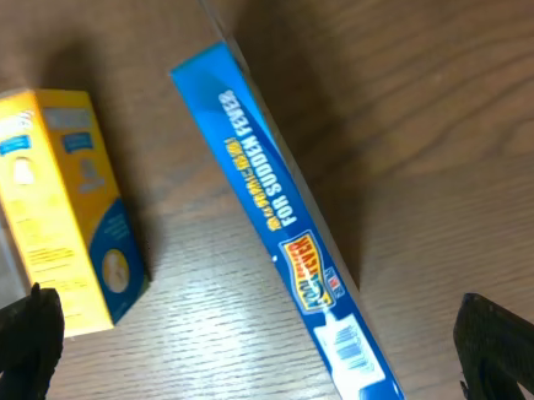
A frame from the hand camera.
In which lateral direction, left or right, does the yellow box at (33, 124) sit relative to the gripper? Left.
What is the forward (approach-axis) distance from the jaw tips to the blue box at (227, 109)? Approx. 83 millimetres.
How far in the gripper's pointing direction does the yellow box at (33, 124) lie beyond the fingertips? Approx. 134 millimetres.
Work out how much the end effector should move sideways and vertically to point at the blue box at (227, 109). 12 millimetres left, 30 millimetres up.
